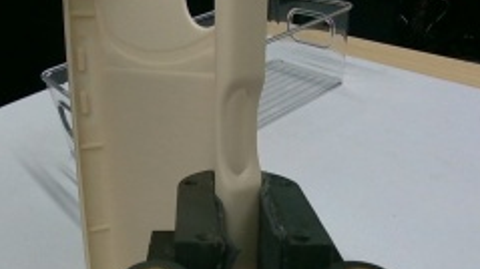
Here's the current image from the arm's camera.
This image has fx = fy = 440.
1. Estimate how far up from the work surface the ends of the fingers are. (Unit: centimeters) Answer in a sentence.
I'd estimate 11.8 centimeters.
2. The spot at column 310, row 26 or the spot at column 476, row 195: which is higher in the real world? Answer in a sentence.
It's the spot at column 310, row 26.
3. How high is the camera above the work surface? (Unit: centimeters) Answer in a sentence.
The camera is at 19.2 centimeters.
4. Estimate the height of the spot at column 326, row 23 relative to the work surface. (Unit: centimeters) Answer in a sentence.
It's 5.3 centimeters up.
